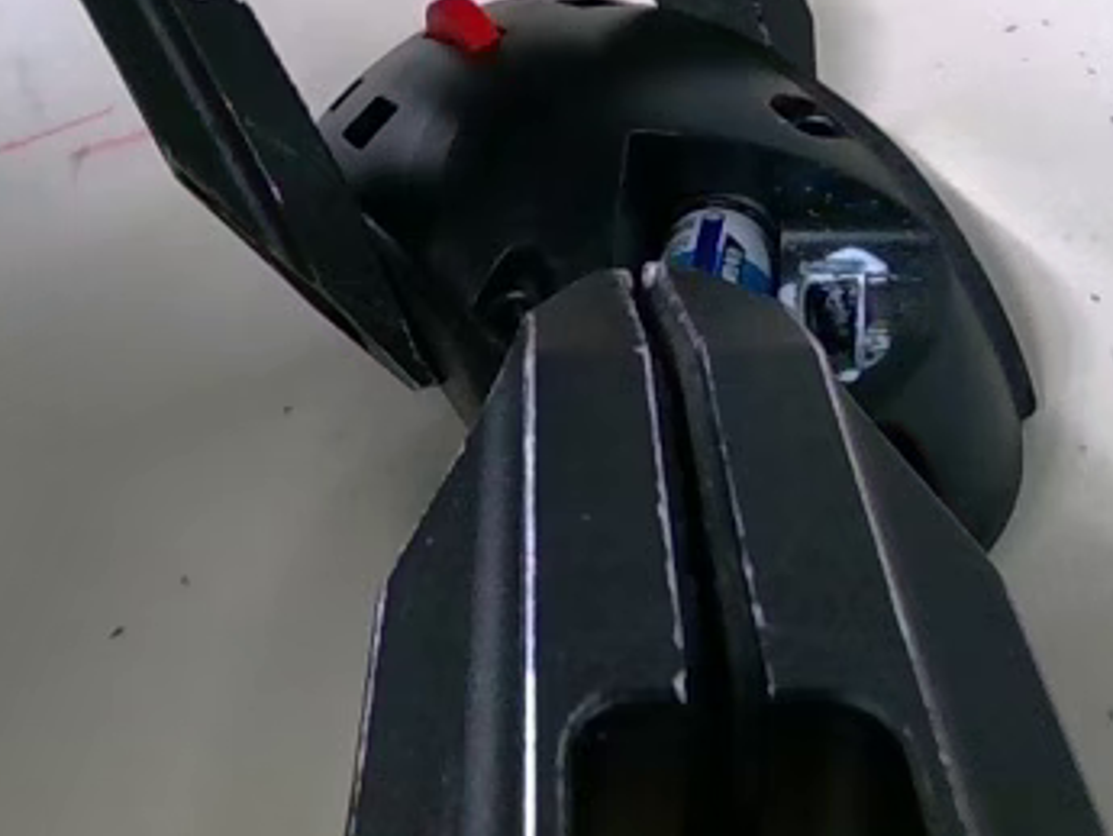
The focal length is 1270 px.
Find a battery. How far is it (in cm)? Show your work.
Location: (721, 240)
Edge pixels: (676, 228), (768, 257)
Size in pixels = √((768 - 676)² + (257 - 228)²) = 96 px
Actual size ≈ 1.0 cm
Distance = focal length · actual size / size in pixels = 1270 · 1.0 / 96 = 13.2 cm
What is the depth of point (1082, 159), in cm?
16.6
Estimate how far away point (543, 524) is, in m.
0.064
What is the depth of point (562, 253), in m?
0.139
